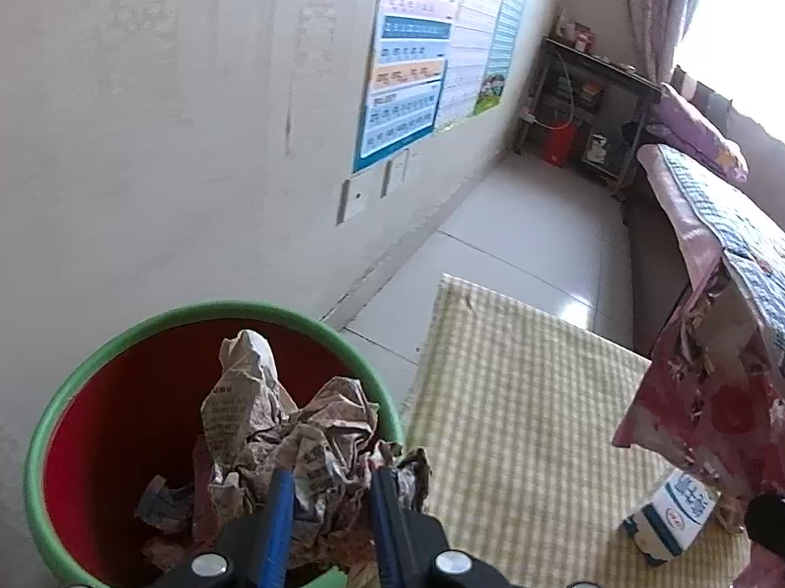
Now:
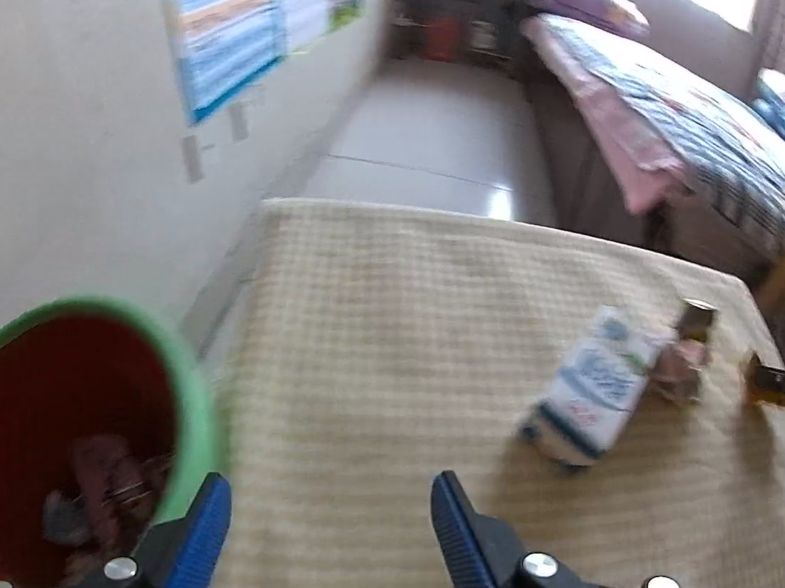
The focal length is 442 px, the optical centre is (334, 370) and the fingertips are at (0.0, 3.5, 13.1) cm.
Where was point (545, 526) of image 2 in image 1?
out of view
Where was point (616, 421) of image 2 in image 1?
[692, 530]
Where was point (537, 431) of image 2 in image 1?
[636, 527]
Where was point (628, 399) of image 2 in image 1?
[702, 516]
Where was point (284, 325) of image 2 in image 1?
[458, 394]
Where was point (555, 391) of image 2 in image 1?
[656, 498]
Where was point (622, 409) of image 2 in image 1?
[697, 523]
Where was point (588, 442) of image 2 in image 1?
[672, 542]
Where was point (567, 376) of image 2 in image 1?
[667, 489]
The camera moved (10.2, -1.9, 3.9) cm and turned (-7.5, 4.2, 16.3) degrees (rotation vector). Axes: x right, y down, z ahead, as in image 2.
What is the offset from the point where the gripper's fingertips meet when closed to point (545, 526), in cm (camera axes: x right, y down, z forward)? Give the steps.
Same point in image 1: out of view, so can't triangulate
Estimated depth: about 22.3 cm
Right of the camera: about 12.1 cm
Down from the camera: about 9.0 cm
Offset = (right, down, depth) - fingertips = (12.1, 9.0, 22.3) - (0.0, 3.5, 13.1) = (12.1, 5.5, 9.2) cm
Between the fingers? no
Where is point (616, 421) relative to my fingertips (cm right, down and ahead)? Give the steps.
Same point in image 1: (692, 530)
Lens distortion: too large to triangulate
Estimated depth: about 21.8 cm
Right of the camera: about 16.3 cm
Down from the camera: about 3.0 cm
Offset = (right, down, depth) - fingertips = (16.3, 3.0, 21.8) - (0.0, 3.5, 13.1) = (16.3, -0.5, 8.7) cm
Between the fingers? no
